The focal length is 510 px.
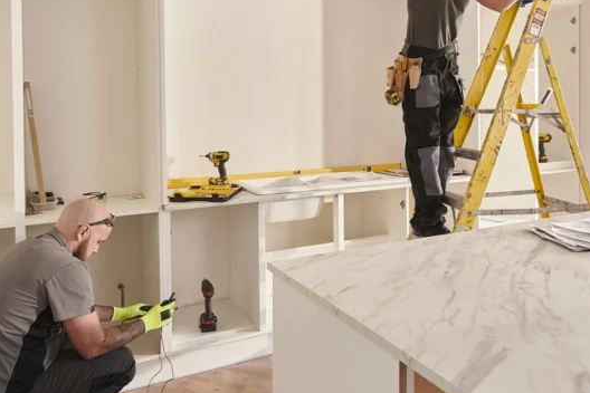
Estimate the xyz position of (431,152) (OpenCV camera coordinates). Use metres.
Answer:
(0.57, -0.19, 2.07)

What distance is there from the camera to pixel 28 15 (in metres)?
2.57

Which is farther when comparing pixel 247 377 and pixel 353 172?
pixel 353 172

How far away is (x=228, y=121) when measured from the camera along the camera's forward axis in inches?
125

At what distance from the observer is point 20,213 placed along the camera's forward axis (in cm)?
220

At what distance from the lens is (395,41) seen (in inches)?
144

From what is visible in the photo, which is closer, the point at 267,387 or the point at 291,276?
the point at 291,276

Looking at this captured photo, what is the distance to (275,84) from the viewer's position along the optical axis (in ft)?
10.8

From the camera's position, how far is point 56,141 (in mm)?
2740

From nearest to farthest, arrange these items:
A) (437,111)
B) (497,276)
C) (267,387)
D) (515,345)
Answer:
(515,345) → (497,276) → (437,111) → (267,387)

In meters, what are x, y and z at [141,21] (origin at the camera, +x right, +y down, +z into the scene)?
(-0.85, -0.97, 2.69)

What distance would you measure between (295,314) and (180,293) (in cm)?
208

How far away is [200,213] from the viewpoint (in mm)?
3188

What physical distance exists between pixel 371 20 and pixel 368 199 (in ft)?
4.26

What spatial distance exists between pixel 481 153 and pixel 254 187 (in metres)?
1.37

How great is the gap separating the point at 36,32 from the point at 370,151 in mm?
2292

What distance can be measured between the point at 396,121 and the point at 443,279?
8.99 feet

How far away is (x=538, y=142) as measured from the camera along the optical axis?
3878 mm

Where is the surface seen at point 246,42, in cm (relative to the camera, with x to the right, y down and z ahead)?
(-31, -100, 314)

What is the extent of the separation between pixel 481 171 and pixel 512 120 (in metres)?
0.31

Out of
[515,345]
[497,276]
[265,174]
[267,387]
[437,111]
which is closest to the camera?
[515,345]

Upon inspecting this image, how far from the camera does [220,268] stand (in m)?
3.31

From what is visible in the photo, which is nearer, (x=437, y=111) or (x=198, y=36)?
(x=437, y=111)
